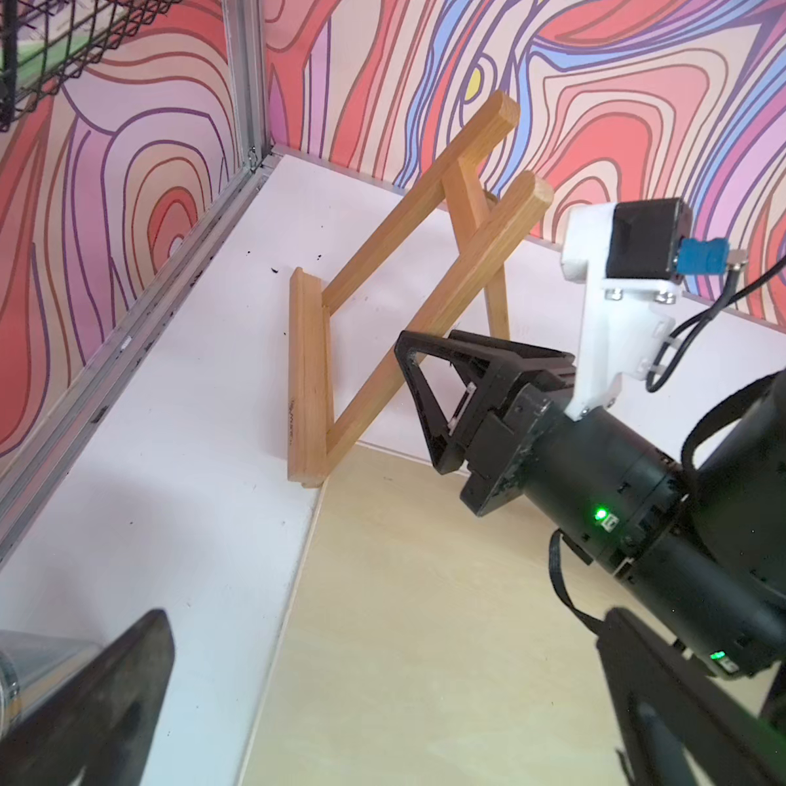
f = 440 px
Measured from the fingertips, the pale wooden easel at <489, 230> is 19.6 cm away.
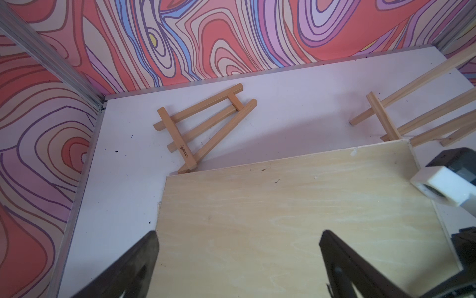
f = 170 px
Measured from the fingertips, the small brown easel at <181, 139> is 35.3 cm away.
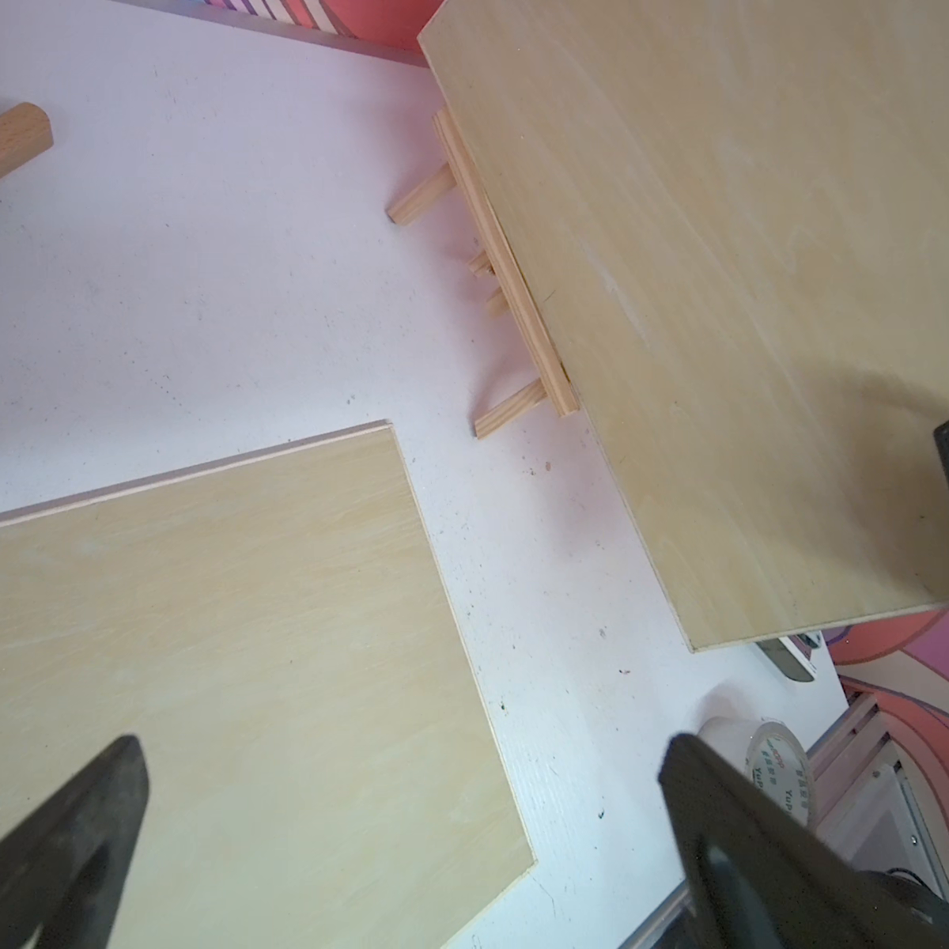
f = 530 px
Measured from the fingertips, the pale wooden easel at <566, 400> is 31.6 cm away.
